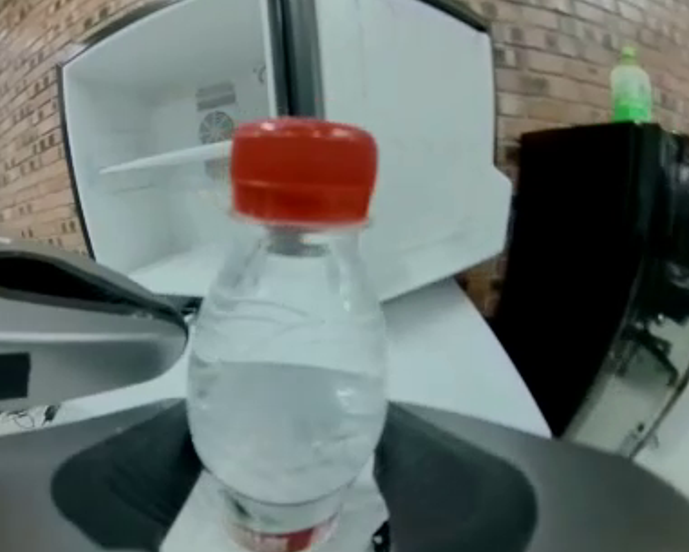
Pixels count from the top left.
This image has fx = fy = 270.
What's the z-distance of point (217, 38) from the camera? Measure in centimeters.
approximately 31.2cm
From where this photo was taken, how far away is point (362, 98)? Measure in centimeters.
approximately 27.4cm
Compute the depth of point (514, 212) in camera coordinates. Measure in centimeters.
approximately 68.4cm
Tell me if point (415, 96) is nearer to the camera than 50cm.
yes
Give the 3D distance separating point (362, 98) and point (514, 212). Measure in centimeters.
approximately 59.3cm
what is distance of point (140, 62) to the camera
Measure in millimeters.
approximately 305mm
